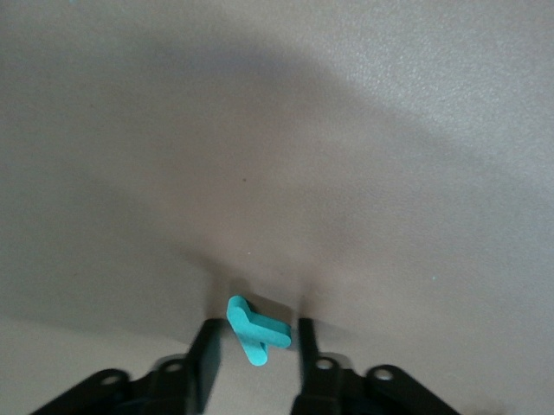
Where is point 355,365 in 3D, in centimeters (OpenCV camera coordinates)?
(3.7, 7.6, 16.5)

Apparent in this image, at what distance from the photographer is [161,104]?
118mm

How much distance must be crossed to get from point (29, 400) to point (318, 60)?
0.709 feet

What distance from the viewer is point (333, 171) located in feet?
0.418

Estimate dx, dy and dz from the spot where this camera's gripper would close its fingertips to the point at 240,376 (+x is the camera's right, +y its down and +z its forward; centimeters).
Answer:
(-1.0, 2.1, 0.3)

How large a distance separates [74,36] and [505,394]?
24.7 cm

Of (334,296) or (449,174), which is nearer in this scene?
(449,174)

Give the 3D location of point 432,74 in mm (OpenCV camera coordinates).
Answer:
(52, -47, 114)

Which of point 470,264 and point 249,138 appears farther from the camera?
point 470,264

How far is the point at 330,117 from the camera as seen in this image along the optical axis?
120mm

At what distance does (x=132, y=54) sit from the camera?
112mm

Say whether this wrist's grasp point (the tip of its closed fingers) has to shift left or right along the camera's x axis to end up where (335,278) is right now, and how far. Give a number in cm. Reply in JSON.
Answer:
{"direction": "right", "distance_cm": 3.5}

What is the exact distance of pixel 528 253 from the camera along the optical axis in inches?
5.53

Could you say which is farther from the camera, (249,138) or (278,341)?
(278,341)

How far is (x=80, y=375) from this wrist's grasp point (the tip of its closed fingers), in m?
0.092

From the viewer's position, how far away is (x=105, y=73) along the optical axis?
0.114 meters

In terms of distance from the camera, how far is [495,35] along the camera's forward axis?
0.110 metres

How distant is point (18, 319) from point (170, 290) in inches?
2.94

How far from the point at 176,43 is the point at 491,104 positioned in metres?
0.111

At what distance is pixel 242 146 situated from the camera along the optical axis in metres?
0.124

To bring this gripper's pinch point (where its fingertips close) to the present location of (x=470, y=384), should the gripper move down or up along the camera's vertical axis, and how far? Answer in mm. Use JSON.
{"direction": "down", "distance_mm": 26}

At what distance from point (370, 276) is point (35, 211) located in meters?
0.141

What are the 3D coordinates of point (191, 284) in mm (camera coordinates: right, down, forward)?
(-39, 32, 147)

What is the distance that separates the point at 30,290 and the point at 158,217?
0.235 ft

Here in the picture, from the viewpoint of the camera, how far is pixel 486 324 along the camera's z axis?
6.10 inches
